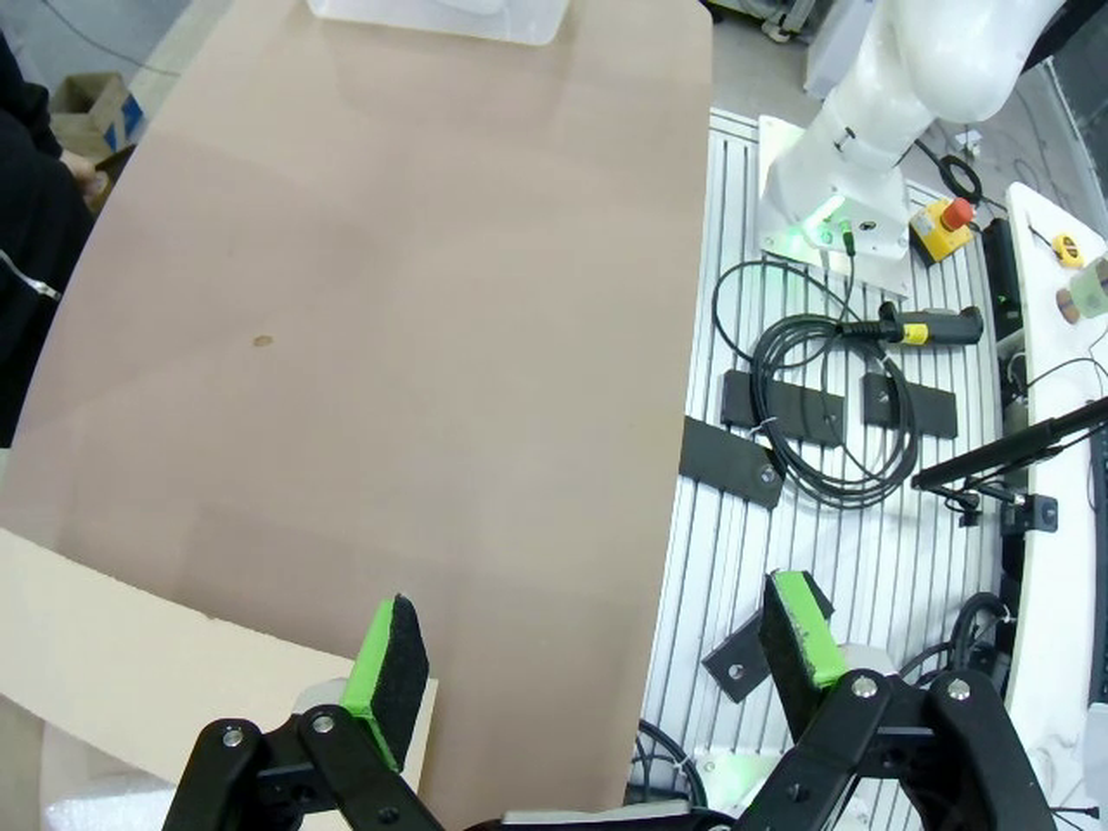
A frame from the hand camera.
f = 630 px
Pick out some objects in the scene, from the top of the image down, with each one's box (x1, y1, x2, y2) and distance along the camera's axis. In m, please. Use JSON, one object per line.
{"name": "cardboard box", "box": [50, 73, 144, 163], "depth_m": 1.358}
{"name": "yellow tape measure", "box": [1051, 234, 1084, 268], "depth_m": 0.742}
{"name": "black metal block", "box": [720, 370, 845, 447], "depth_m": 0.678}
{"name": "black metal block", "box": [862, 372, 957, 438], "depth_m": 0.703}
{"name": "black metal block", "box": [679, 417, 783, 509], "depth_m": 0.650}
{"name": "black metal block", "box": [701, 571, 834, 703], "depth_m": 0.589}

